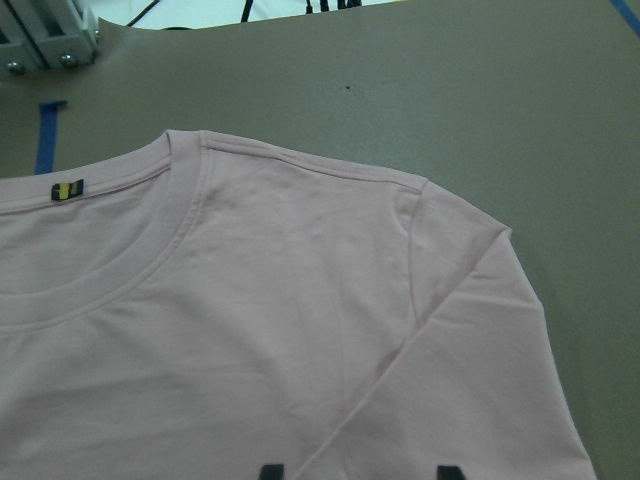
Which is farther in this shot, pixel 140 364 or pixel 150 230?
pixel 150 230

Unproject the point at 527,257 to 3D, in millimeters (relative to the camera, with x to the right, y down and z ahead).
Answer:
(107, 10, 241)

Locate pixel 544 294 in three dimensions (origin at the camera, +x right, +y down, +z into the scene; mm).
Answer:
(111, 28, 230)

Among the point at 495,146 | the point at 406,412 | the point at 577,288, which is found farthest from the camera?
the point at 495,146

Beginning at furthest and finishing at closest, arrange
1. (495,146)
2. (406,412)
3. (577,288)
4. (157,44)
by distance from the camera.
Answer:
(157,44) > (495,146) > (577,288) > (406,412)

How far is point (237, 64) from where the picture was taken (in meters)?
0.31

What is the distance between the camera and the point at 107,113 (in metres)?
0.29

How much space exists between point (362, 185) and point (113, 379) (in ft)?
0.52

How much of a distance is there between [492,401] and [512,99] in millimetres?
192

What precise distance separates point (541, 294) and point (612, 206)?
0.07m

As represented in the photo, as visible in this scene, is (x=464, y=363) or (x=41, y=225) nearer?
(x=464, y=363)

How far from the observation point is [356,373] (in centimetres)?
21.1

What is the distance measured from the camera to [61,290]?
23.1cm

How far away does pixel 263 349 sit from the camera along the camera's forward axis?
0.710ft

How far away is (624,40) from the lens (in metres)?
0.33

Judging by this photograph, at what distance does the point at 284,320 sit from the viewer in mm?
223

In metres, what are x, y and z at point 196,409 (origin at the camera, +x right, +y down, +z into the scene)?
(-0.055, 0.075, 0.203)

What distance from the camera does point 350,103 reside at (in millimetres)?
295

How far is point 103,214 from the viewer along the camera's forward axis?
252mm

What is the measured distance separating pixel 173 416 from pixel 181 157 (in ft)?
0.47

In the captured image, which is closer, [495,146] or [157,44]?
[495,146]

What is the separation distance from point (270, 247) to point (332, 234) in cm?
3.4

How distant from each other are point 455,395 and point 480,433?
1.8 cm
